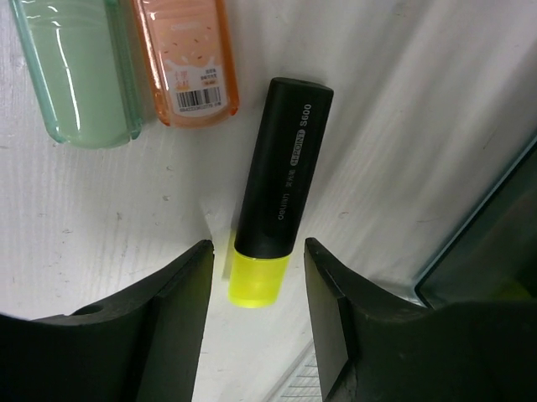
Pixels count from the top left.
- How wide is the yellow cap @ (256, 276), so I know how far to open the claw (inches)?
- 0.9 inches
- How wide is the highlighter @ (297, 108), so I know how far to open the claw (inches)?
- 1.0 inches
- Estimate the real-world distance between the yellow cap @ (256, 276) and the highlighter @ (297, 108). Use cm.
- 7.6 centimeters
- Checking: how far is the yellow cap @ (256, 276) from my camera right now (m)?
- 0.149 meters
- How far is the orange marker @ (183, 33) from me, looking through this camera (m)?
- 0.091 meters
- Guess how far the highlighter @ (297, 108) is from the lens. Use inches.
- 4.5 inches
